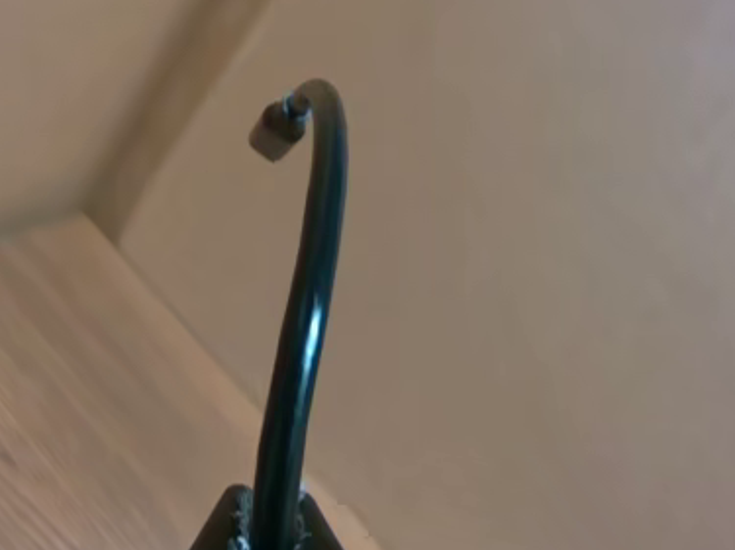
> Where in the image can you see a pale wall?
(588, 235)
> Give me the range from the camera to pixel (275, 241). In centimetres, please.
62.5
